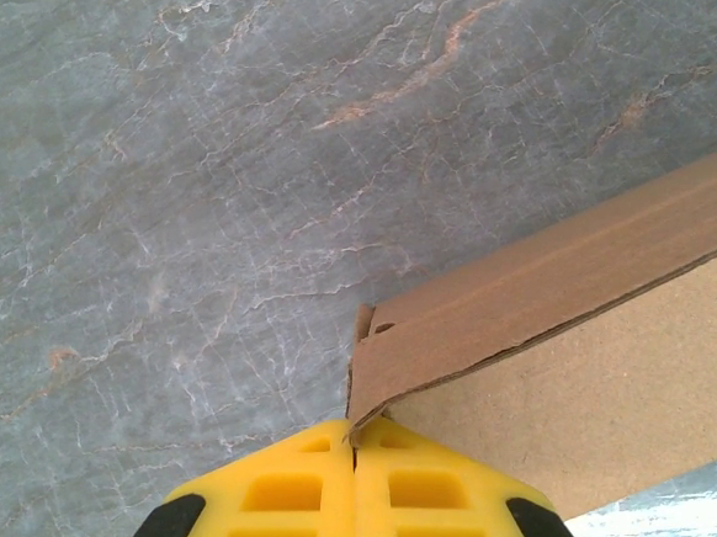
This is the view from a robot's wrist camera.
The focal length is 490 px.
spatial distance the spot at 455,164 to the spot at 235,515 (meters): 0.257
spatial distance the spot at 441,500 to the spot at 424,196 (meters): 0.232
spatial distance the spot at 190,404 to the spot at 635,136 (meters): 0.307
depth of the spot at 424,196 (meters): 0.289
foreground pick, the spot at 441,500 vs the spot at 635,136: spot at 441,500
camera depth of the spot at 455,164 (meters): 0.289
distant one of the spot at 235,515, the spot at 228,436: spot at 228,436
